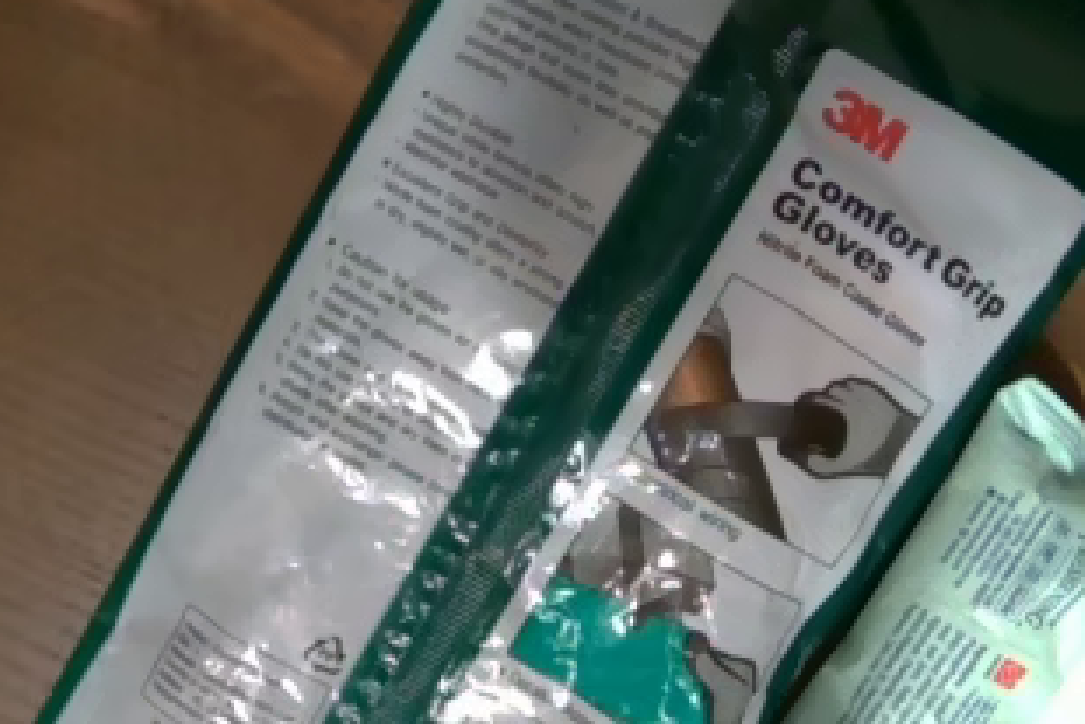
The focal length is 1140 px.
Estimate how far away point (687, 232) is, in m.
0.212
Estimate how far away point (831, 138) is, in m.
0.211
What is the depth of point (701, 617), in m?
0.220
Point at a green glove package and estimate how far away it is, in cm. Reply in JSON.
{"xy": [761, 127], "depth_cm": 21.1}
